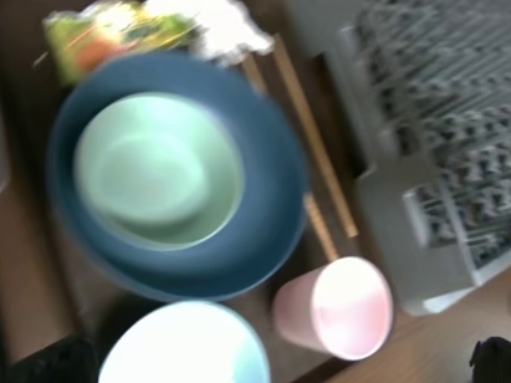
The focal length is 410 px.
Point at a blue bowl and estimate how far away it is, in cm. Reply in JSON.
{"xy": [211, 270], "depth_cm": 33.4}
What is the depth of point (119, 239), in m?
0.297
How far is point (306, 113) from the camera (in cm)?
44.3
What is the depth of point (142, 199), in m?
0.328
